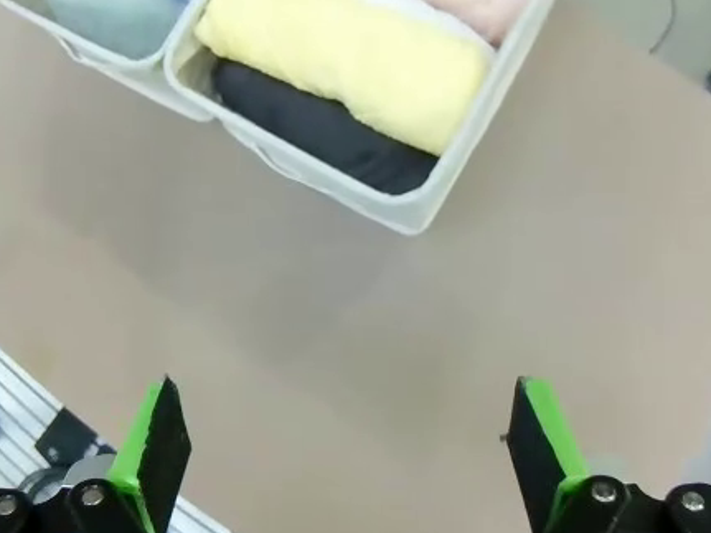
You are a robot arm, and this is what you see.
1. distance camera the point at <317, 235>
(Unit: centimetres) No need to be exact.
53 cm or so.
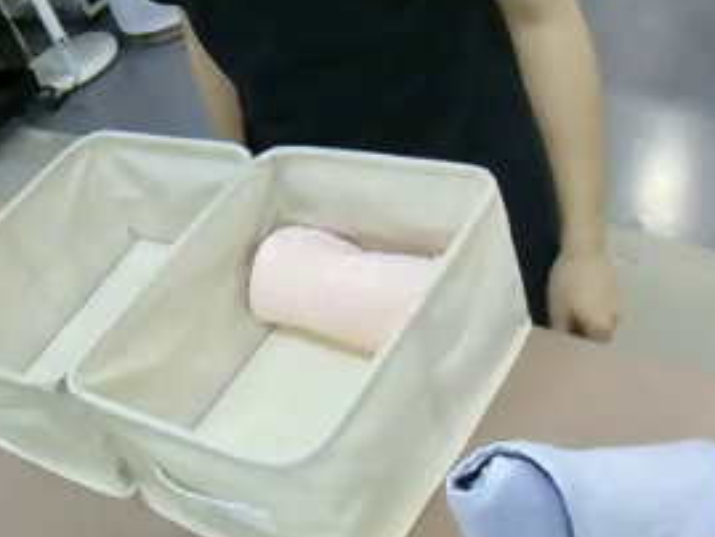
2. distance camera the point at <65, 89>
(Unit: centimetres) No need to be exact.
331 cm or so.
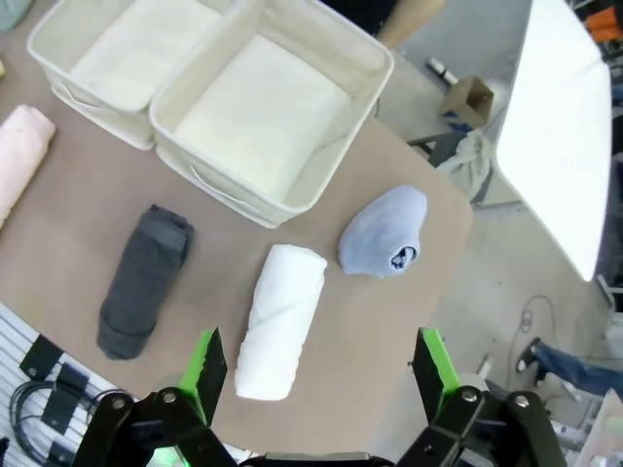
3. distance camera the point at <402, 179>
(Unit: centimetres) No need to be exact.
61 cm or so.
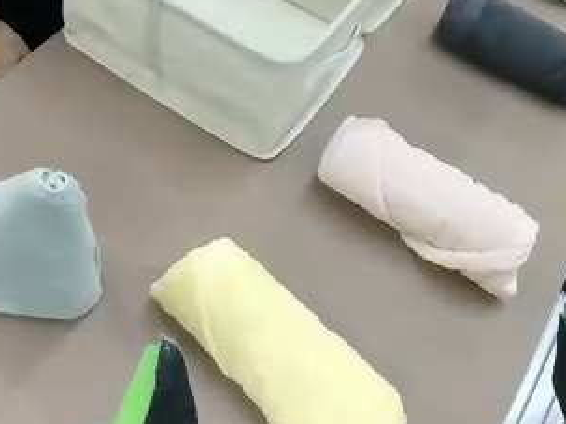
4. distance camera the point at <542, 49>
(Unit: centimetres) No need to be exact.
72 cm or so.
